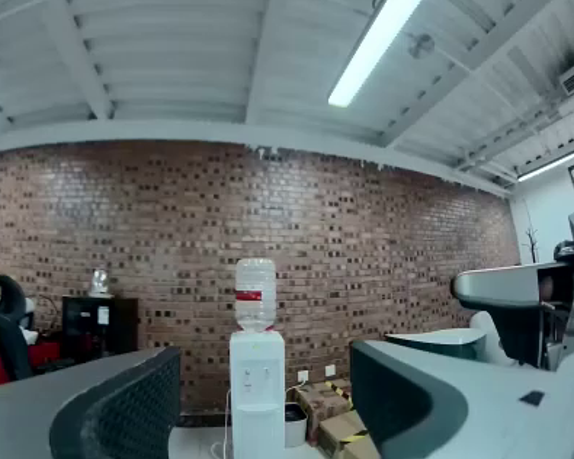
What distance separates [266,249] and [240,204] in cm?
44.1

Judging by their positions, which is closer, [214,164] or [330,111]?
[214,164]

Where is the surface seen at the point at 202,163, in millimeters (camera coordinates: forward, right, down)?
(1806, -732, -590)

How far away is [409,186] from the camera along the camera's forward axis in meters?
2.505

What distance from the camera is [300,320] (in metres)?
1.722

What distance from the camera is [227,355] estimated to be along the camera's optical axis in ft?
4.871

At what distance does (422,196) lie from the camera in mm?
2535

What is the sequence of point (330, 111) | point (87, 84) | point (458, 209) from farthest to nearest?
point (458, 209), point (330, 111), point (87, 84)

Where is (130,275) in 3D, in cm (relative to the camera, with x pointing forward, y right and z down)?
(140.9, -119.1, 34.3)

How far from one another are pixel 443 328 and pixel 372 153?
2231 mm

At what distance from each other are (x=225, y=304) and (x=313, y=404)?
96.4cm

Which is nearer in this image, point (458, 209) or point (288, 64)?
point (288, 64)

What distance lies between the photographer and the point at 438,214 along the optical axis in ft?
8.413

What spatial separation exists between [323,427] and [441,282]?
2109mm

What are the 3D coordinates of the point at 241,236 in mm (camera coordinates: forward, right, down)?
(1752, -366, 52)

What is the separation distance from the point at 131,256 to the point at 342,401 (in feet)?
6.201

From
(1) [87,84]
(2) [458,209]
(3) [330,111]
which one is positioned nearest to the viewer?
(1) [87,84]

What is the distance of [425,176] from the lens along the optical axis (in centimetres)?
266.9

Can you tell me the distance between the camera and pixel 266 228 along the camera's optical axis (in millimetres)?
1832

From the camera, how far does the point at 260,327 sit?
3.858 ft

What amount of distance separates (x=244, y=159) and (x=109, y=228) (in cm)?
130.6

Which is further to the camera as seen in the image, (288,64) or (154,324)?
(288,64)

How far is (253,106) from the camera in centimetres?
188.1
